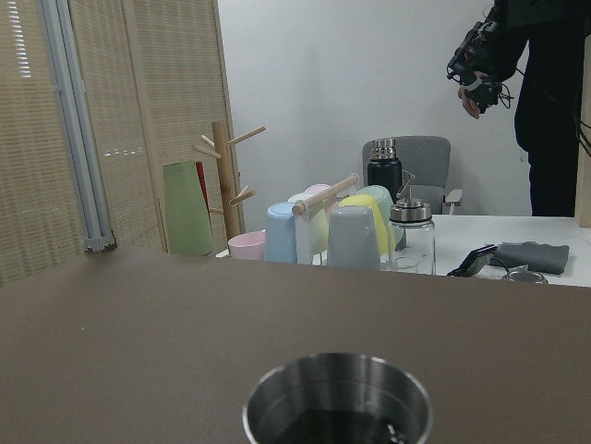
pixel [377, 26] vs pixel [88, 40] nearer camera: Pixel [88, 40].
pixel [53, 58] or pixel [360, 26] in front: Pixel [53, 58].
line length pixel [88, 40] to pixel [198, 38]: 0.5 m.
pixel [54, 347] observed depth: 0.4 m.
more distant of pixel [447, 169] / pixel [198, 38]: Pixel [447, 169].
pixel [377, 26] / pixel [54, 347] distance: 2.2 m.
